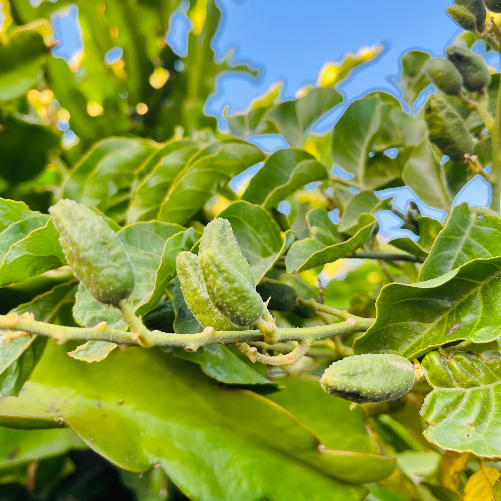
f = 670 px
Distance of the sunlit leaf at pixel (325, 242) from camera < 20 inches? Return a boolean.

True

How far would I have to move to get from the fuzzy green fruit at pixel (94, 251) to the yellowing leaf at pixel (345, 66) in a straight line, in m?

Estimated: 0.323 meters.

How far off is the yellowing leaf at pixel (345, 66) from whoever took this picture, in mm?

It's roughly 465 millimeters from the lens.

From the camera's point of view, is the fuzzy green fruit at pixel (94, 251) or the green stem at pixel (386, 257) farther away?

Farther: the green stem

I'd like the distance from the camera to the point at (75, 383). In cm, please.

Maybe 26.2 centimeters.

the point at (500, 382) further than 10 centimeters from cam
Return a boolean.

True

